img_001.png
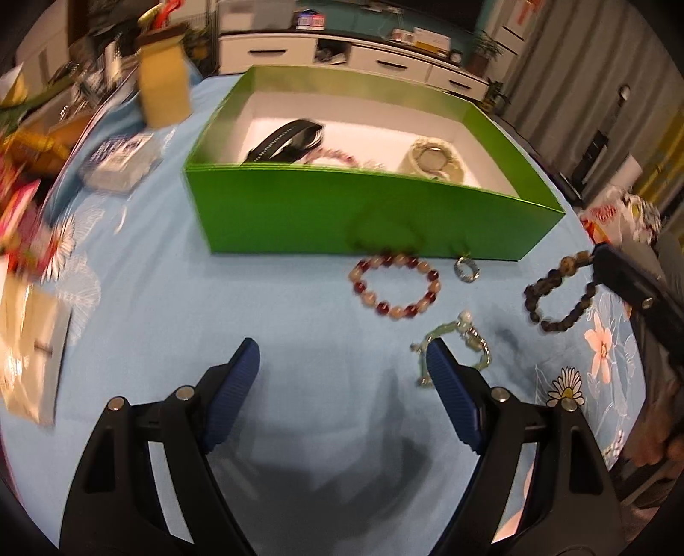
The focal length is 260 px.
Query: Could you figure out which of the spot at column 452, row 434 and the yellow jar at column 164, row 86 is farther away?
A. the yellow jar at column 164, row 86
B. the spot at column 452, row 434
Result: A.
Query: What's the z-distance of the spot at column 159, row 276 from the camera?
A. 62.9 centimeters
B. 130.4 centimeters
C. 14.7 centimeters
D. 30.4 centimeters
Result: C.
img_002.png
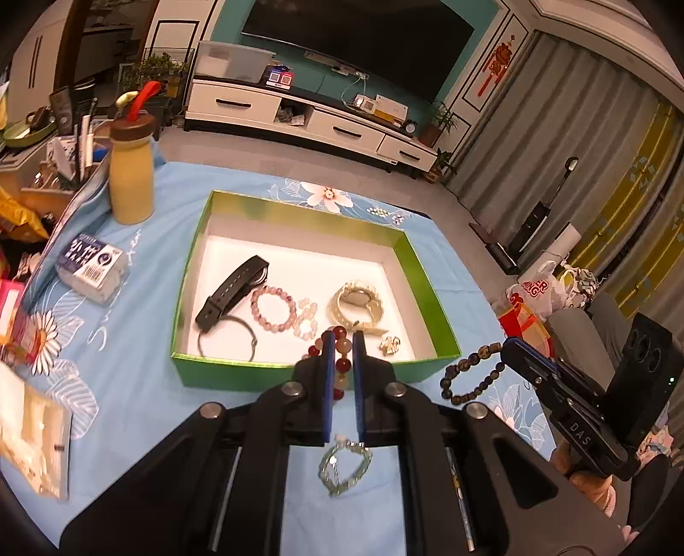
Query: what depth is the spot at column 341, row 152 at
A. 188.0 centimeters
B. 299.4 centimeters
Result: A.
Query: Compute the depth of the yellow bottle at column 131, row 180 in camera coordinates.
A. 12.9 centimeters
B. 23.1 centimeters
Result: B.
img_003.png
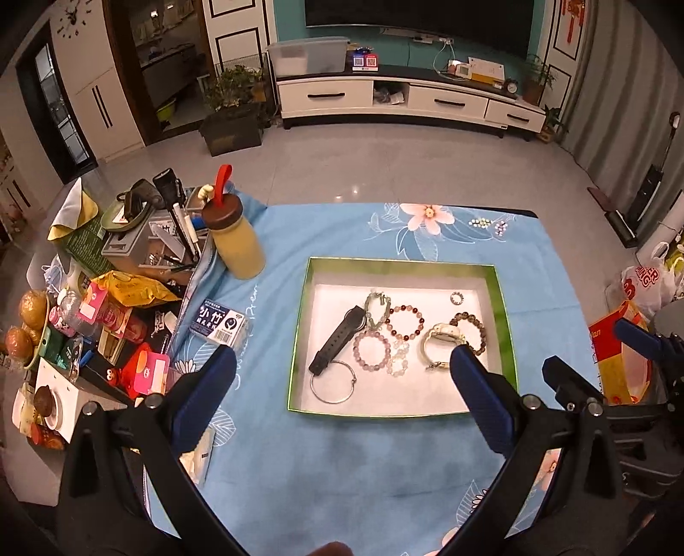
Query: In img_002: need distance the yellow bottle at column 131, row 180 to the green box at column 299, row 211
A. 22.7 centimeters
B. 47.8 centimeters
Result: A.
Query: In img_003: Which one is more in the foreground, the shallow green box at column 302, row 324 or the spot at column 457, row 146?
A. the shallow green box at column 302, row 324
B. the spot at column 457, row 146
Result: A.
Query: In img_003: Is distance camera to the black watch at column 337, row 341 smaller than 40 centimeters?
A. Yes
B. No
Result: A.
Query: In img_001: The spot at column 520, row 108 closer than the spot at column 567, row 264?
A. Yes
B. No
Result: B.
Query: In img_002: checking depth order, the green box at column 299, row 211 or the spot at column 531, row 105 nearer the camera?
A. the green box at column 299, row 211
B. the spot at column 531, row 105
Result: A.
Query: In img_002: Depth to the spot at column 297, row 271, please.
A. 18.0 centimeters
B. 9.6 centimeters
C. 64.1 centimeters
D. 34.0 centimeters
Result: D.
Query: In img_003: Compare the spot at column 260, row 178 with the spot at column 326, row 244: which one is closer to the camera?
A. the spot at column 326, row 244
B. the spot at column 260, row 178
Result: A.
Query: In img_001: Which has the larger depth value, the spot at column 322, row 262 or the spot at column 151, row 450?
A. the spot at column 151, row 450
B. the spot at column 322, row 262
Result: B.
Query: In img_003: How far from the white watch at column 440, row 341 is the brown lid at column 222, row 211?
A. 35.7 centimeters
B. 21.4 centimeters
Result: A.
